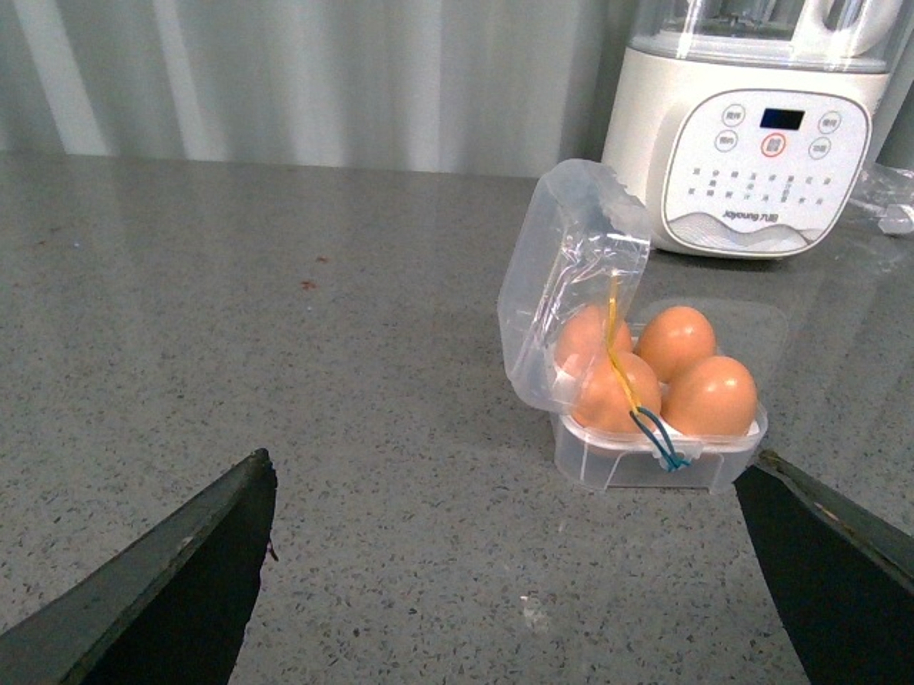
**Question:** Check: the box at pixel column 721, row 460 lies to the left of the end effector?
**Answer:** No

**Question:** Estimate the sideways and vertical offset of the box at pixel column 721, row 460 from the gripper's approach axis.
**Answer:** Right 111 millimeters; down 101 millimeters

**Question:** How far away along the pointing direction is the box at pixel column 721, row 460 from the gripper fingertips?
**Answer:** 119 millimeters

